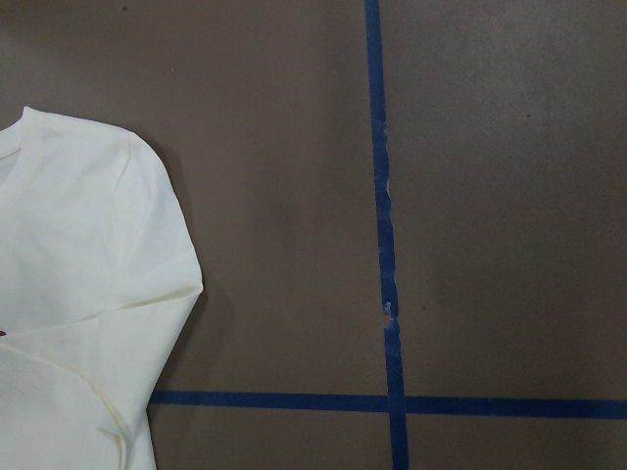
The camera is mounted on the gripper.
Could you estimate how far the shirt shoulder at pixel (135,162) is from the camera?
1: 36.8 cm 2: 79.6 cm 3: 172.5 cm
1
Find the depth of the spot at pixel (456,79).
1: 58.4 cm 2: 28.7 cm
2
Compare the spot at pixel (496,156) with the spot at pixel (219,165): which one is closer to the camera?
1: the spot at pixel (219,165) 2: the spot at pixel (496,156)
2
What's the range from the camera to the spot at pixel (421,65)?
1: 102.2 cm 2: 55.1 cm 3: 16.0 cm 4: 29.6 cm
4
Would you say the spot at pixel (87,106) or the spot at pixel (415,146) is farther from the camera?
1: the spot at pixel (87,106) 2: the spot at pixel (415,146)
1
Is the spot at pixel (285,238) less than 20 cm out from the lens?
1: Yes 2: No
2
Length of the straight line joining the spot at pixel (496,156) and the shirt shoulder at pixel (135,162)?
1: 43.7 cm 2: 16.9 cm 3: 27.2 cm 4: 10.5 cm
3
